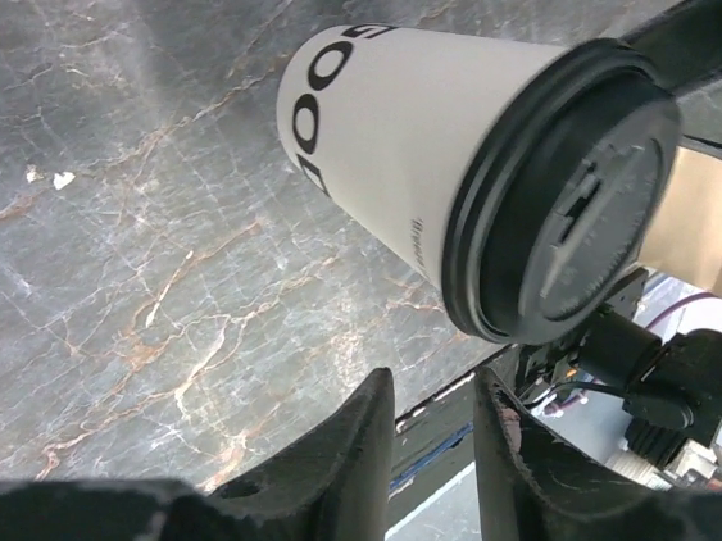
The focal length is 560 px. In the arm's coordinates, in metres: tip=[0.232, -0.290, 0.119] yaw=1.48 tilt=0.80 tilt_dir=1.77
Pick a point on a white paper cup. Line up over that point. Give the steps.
White paper cup: at (462, 135)
Spot straight below the gripper: (227, 229)
Gap right in the picture ≈ 0.018 m
Gap up in the picture ≈ 0.060 m
Picture right, in the arm's axes = (cos(yaw), sin(yaw)) = (cos(1.48), sin(1.48)) = (0.091, 0.996)
Picture up, in the arm's axes = (-sin(yaw), cos(yaw)) = (-0.996, 0.091)
Move = gap right × picture right + gap up × picture up = 0.018 × (0.091, 0.996) + 0.060 × (-0.996, 0.091) = (-0.058, 0.023) m
Target = tip + move = (0.232, -0.290) + (-0.058, 0.023) = (0.174, -0.267) m
Length of the move = √((-0.058)² + 0.023²) = 0.062 m
Lined up before moving (within 0.02 m)? 0.062 ≥ 0.02, so no
